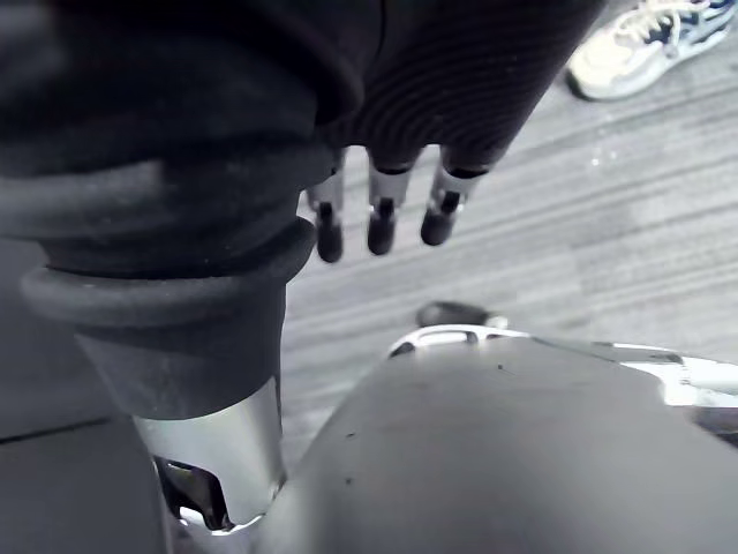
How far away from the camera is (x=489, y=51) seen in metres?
0.060

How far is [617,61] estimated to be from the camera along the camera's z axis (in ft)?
1.779

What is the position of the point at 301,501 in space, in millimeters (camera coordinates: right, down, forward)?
(-15, 54, 89)

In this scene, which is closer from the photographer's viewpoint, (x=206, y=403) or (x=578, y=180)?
(x=206, y=403)

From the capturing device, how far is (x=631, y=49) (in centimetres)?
53.7

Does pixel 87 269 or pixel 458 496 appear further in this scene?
pixel 458 496

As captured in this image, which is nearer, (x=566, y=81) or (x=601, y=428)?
(x=601, y=428)

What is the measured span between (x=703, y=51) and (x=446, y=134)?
750 millimetres

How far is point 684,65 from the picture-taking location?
530 mm

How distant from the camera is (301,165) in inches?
2.16

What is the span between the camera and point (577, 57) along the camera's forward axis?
54.8 cm

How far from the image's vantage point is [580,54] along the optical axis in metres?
0.547

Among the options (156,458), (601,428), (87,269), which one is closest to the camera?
(87,269)

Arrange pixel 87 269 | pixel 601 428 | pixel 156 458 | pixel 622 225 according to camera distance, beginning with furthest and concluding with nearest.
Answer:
pixel 622 225
pixel 601 428
pixel 156 458
pixel 87 269

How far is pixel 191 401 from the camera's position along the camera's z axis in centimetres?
6.5

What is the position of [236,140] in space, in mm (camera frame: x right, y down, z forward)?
(-16, -19, 45)

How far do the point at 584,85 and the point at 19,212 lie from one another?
72.4 cm

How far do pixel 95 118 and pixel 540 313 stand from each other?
605 millimetres

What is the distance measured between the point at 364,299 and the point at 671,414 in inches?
20.14

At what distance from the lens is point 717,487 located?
8.9 cm

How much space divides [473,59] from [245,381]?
7.3cm

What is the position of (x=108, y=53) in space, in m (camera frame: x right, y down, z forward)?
(-0.024, -0.023, 0.034)

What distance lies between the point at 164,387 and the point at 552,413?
114 mm
